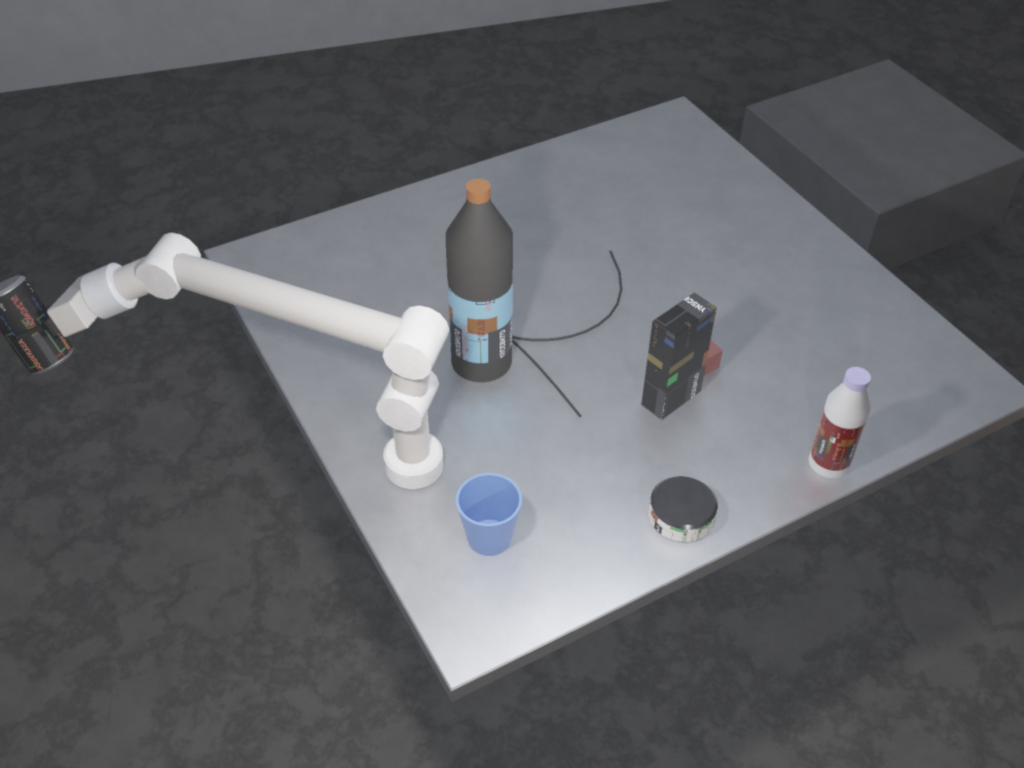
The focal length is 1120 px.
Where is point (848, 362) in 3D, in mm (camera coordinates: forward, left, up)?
(1630, -488, 31)

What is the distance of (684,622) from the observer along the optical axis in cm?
210.2

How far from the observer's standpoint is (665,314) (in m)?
1.459

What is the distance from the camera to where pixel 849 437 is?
142.4 centimetres

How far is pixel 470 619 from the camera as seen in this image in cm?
133.6

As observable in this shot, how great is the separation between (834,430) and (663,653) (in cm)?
78.0

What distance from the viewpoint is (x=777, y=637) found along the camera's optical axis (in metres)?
2.082

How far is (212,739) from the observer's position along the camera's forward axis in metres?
1.939

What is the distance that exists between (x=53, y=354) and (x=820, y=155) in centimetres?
191.4

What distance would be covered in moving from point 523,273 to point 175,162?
167.0 centimetres

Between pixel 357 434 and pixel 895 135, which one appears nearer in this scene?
pixel 357 434

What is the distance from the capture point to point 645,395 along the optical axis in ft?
5.084

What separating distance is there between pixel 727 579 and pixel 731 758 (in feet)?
1.188

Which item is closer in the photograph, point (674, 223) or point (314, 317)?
point (314, 317)

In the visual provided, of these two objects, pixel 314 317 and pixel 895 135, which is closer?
pixel 314 317

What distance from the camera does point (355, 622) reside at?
82.59 inches

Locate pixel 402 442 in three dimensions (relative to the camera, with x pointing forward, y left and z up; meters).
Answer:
(1.422, 0.138, -0.074)
